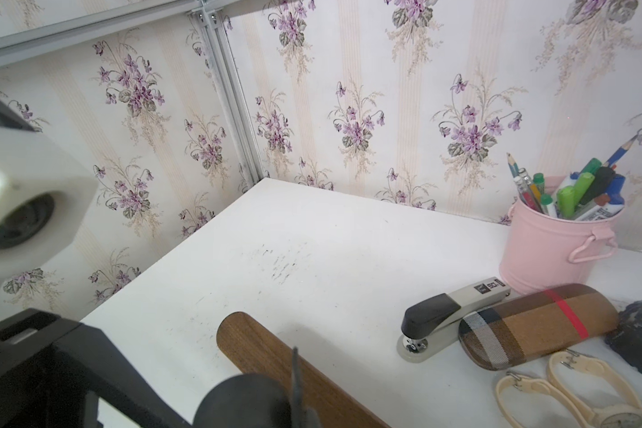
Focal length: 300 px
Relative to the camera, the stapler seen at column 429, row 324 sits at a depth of 332 mm.
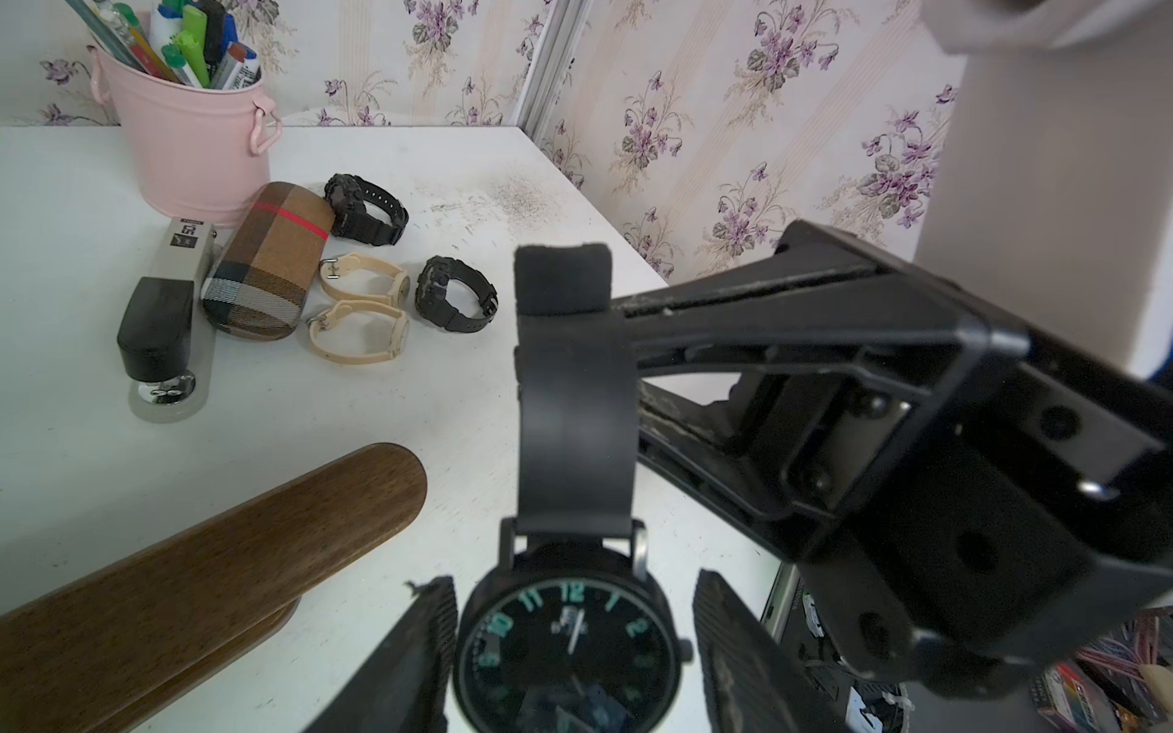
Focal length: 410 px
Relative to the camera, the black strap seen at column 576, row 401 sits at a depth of 68 mm.
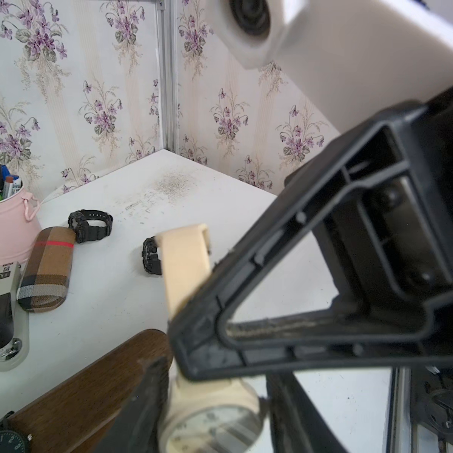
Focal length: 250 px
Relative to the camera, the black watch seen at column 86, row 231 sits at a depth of 462 mm.
